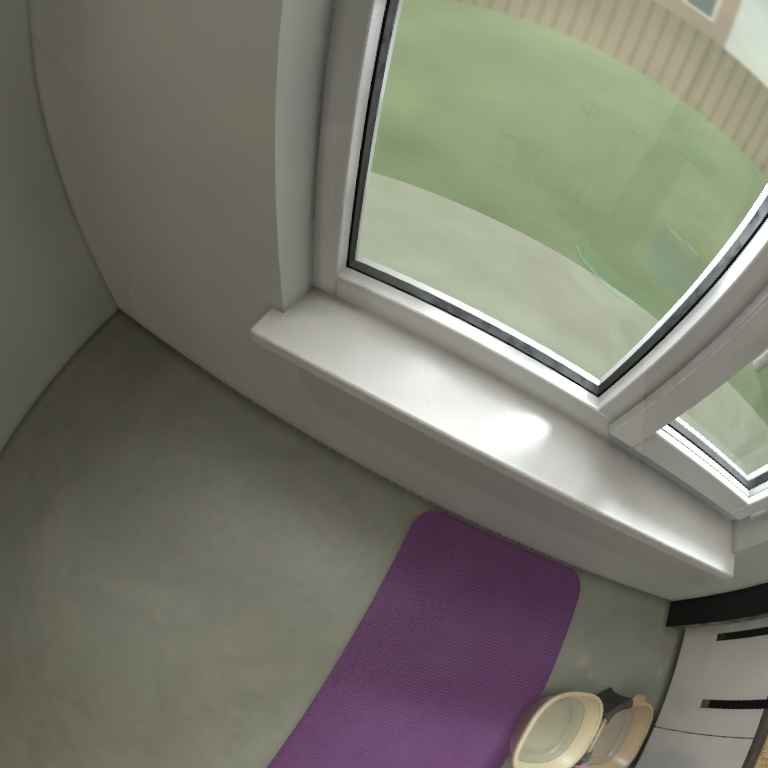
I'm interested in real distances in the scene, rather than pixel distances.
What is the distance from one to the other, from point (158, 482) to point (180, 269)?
1.951ft

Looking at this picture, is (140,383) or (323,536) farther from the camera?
(140,383)

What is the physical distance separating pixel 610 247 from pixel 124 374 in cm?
251.4

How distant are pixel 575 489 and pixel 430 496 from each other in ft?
1.530

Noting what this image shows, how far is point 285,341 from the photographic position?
1.662 feet

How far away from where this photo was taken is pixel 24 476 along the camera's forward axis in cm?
62.7

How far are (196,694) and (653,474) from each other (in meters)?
1.182

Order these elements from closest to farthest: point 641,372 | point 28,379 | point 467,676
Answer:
point 641,372 → point 467,676 → point 28,379

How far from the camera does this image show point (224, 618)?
62.1cm

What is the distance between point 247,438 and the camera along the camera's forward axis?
35.20 inches

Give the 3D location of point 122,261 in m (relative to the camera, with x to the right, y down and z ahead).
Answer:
(-0.765, -0.358, 0.712)

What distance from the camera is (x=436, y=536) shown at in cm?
82.9

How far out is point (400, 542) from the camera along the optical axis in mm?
813

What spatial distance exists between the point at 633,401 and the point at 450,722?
0.901 metres

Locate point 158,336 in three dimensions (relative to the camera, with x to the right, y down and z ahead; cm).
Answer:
(-82.2, -17.3, 100.8)

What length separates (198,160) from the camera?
1.136 ft

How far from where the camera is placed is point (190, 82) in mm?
244

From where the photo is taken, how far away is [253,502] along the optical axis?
80.3 cm

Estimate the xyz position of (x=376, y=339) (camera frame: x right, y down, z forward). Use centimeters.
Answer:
(-1.2, -7.3, 53.7)

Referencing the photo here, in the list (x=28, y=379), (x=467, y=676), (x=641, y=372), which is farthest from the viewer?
(x=28, y=379)

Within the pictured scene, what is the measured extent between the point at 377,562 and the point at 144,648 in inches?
28.00

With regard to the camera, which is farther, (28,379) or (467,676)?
(28,379)
